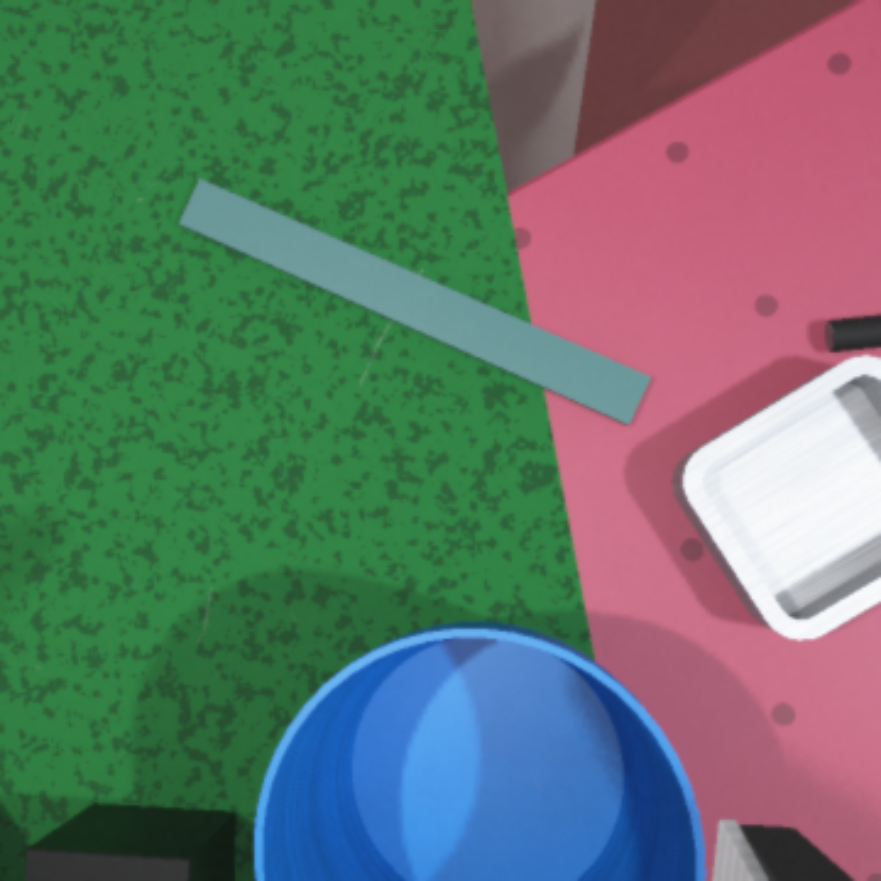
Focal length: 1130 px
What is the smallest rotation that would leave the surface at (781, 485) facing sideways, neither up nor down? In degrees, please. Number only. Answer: 90
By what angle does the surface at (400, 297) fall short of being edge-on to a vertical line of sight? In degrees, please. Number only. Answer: 90
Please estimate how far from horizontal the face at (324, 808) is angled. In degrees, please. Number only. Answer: 82
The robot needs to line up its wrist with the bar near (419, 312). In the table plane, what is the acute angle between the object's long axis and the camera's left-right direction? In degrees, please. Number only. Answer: 25
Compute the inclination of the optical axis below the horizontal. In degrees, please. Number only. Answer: 85
